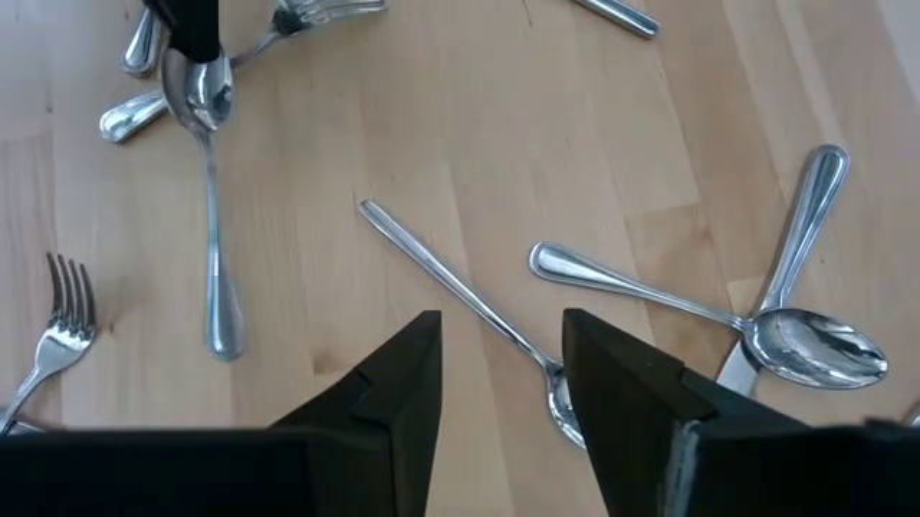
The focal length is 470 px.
Operator: Would pulling the spoon at column 807, row 345 toward the slim shiny utensil at column 375, row 214 mean dragging it to the left in the image?
Robot: yes
Operator: Looking through the wrist camera, on which side of the gripper would you not find the slim silver utensil at column 68, row 336: right or left?
Robot: right
Operator: Tap the slim shiny utensil at column 375, row 214 on its side farthest from the spoon at column 807, row 345. Does it scoot left or right as the camera sees it?
Robot: right
